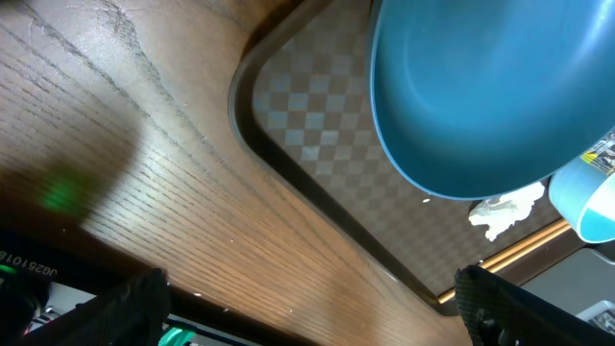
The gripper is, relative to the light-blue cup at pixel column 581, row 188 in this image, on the left.
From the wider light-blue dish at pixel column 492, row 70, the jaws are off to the left as seen in the photo.
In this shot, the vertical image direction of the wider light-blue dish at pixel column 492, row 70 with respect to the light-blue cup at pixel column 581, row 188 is up.
